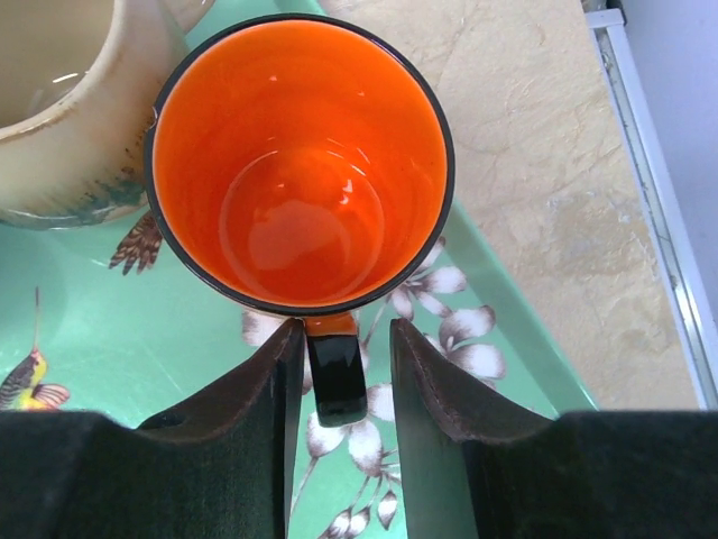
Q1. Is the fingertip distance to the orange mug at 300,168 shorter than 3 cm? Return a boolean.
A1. false

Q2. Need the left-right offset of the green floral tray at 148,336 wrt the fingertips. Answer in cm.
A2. left: 8.5 cm

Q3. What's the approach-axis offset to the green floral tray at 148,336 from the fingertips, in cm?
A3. approximately 2.8 cm

